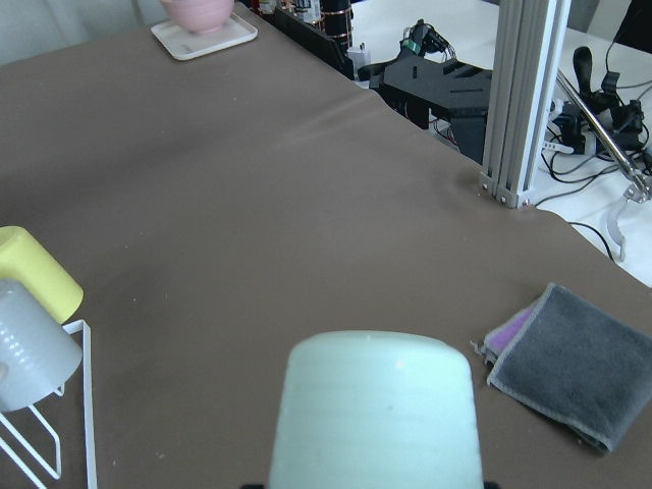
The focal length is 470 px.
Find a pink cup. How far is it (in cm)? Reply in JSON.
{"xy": [198, 15], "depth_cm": 117.2}
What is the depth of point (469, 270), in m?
0.523
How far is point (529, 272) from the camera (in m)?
0.509
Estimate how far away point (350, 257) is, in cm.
56.3
